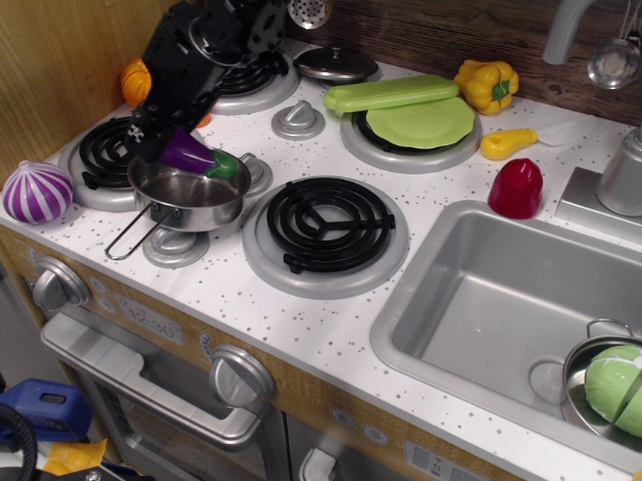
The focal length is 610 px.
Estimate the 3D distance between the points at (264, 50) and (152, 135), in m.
0.098
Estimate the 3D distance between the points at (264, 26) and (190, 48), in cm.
5.8
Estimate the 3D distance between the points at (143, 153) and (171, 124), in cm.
4.5
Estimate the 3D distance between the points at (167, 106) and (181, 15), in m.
0.059
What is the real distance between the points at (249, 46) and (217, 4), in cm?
3.1
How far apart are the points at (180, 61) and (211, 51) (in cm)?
2.9
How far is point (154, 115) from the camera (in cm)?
39.9
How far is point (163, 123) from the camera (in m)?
0.419
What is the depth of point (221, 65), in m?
0.394
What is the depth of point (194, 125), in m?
0.489
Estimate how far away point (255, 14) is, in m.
0.378
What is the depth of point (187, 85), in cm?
41.7
